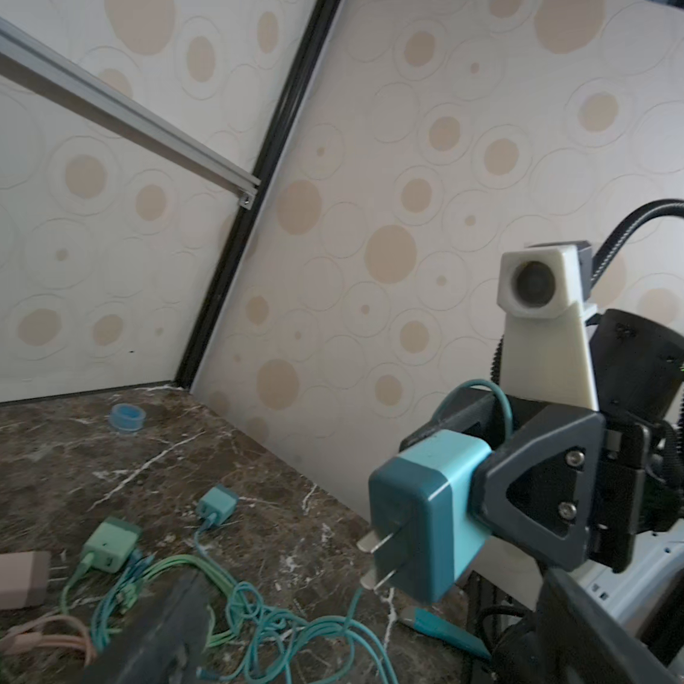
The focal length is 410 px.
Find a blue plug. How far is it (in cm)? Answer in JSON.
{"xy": [428, 538], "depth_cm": 12.6}
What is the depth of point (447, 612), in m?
0.628
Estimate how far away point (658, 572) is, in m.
0.436
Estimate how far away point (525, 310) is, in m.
0.202
